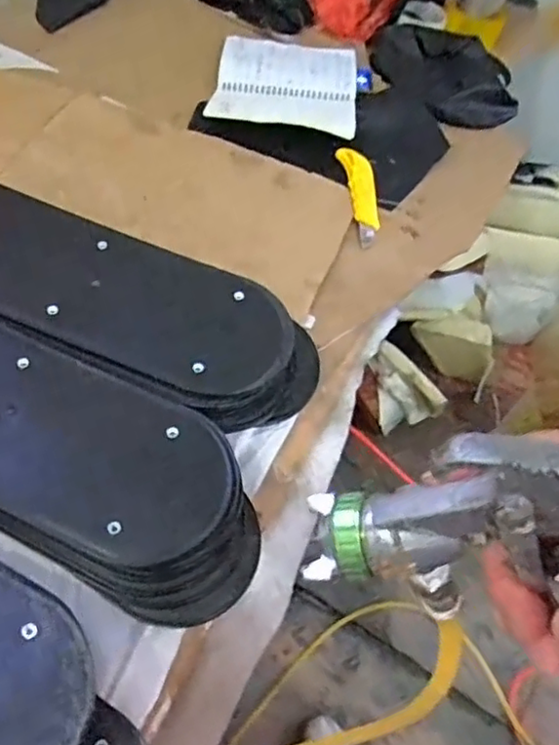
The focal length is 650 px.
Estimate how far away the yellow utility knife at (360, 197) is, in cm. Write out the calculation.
Edge pixels: (340, 148), (369, 245)
Real size across the line of sight ≈ 13.3 cm
Size in pixels = √((369 - 340)² + (245 - 148)²) = 101 px
Distance from the camera = focal length × real size / size in pixels = 650 × 13.3 / 101 = 85.6 cm
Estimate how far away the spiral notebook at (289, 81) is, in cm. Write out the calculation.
Edge pixels: (217, 73), (356, 96)
Real size across the line of sight ≈ 21.3 cm
Size in pixels = √((356 - 217)² + (96 - 73)²) = 141 px
Distance from the camera = focal length × real size / size in pixels = 650 × 21.3 / 141 = 98.2 cm
